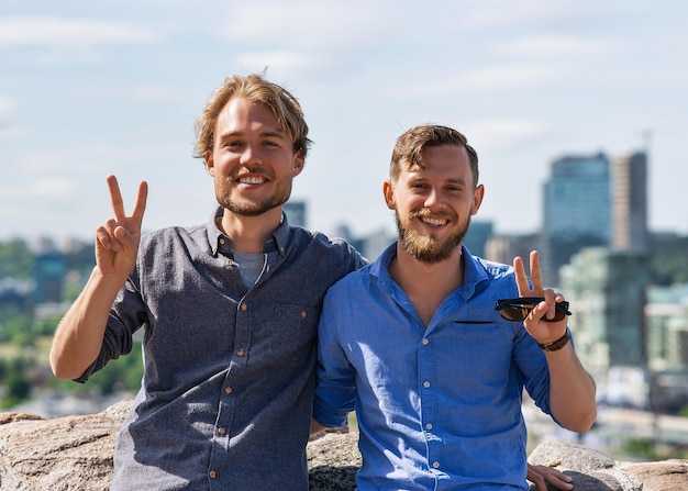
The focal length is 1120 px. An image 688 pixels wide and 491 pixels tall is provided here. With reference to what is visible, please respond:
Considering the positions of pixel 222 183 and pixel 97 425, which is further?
pixel 97 425

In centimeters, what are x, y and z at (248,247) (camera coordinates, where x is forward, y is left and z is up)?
(440, 37, -1)

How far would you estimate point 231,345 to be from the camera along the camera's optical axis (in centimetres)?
424

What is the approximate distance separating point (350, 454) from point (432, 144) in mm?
1575

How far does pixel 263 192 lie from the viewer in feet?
14.2

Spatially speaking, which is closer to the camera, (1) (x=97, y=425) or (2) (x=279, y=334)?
(2) (x=279, y=334)

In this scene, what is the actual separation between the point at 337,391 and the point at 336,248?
0.58 meters

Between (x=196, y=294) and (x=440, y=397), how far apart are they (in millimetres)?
999

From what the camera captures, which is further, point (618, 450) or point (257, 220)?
point (618, 450)

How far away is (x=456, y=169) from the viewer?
4.26 m

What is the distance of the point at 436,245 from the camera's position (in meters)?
4.20

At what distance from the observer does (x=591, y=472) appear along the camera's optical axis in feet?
15.9

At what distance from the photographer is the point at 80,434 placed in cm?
497

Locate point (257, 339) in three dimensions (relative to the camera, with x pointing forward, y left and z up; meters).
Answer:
(4.24, 0.33, -0.36)

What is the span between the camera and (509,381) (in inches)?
166

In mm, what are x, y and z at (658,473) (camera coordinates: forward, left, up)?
(4859, -1361, -988)

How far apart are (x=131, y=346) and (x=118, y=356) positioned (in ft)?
0.26

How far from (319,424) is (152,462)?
2.36 ft

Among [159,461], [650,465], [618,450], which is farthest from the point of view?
[618,450]

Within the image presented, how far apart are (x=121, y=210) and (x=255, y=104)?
0.70m

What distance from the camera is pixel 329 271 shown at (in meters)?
4.49

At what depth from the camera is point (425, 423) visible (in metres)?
4.08

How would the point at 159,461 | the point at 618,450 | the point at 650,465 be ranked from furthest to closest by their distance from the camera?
1. the point at 618,450
2. the point at 650,465
3. the point at 159,461
